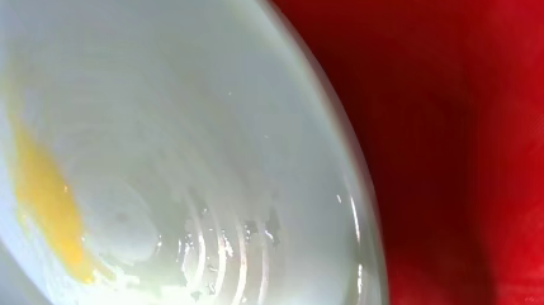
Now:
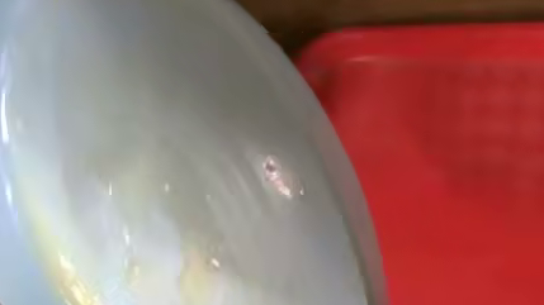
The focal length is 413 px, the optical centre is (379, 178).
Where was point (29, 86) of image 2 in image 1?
out of view
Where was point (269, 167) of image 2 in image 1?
moved
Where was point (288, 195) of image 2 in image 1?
moved
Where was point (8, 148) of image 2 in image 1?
out of view
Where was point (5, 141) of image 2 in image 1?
out of view
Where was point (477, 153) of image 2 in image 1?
out of view
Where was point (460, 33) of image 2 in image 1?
out of view
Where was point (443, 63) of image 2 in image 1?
out of view
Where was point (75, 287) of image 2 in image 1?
out of view
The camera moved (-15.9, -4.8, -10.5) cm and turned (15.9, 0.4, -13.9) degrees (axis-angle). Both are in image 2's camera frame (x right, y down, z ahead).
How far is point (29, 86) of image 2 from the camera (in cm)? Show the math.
Same point in image 1: out of view, so can't triangulate
Depth ≈ 13.8 cm
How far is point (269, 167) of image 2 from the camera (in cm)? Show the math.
Same point in image 1: it moved, so can't triangulate
Depth ≈ 10.6 cm
